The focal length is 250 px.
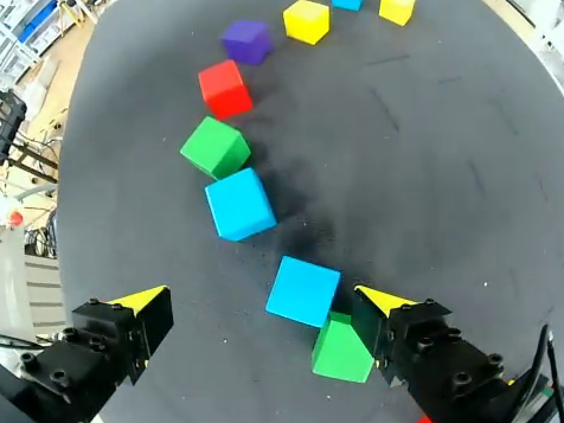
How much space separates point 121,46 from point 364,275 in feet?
1.31

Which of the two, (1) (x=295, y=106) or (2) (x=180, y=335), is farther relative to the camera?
(1) (x=295, y=106)

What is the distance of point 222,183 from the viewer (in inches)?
5.29

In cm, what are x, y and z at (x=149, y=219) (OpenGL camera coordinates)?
(-9.9, -0.7, -17.0)

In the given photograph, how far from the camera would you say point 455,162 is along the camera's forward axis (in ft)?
0.49

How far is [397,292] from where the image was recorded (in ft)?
0.45

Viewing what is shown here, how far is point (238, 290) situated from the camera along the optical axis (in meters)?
0.15

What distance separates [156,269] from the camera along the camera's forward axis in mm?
161

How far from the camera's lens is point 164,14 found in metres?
0.24

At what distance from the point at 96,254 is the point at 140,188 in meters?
0.07

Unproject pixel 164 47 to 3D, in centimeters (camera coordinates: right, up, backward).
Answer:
(-13.5, 18.9, -22.0)

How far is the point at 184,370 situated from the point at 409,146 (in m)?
0.23

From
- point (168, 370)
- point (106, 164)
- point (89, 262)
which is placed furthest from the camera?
point (106, 164)

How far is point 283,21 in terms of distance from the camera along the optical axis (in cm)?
20.5

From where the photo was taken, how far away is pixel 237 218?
0.424 ft

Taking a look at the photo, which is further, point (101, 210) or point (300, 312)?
point (101, 210)

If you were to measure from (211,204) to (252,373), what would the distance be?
0.11 meters
